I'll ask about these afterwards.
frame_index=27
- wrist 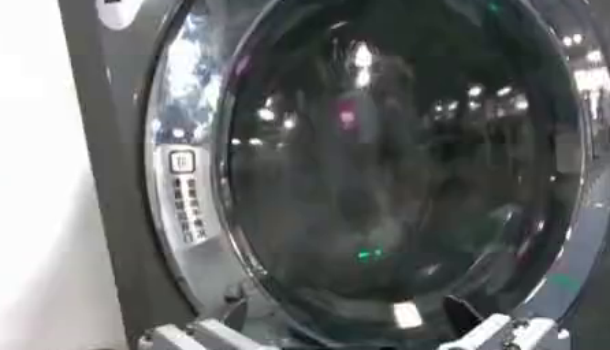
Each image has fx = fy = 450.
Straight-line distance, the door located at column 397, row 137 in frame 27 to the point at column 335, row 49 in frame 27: thirteen centimetres.
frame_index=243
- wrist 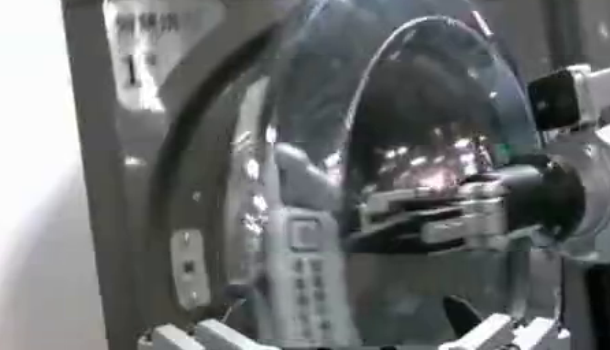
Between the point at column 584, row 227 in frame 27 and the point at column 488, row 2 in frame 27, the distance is thirty centimetres.
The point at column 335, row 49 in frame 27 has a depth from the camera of fifty-five centimetres.
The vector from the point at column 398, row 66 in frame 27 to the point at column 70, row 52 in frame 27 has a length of thirty-seven centimetres.
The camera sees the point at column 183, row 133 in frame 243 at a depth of fifty-one centimetres.
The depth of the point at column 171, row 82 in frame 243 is fifty centimetres.
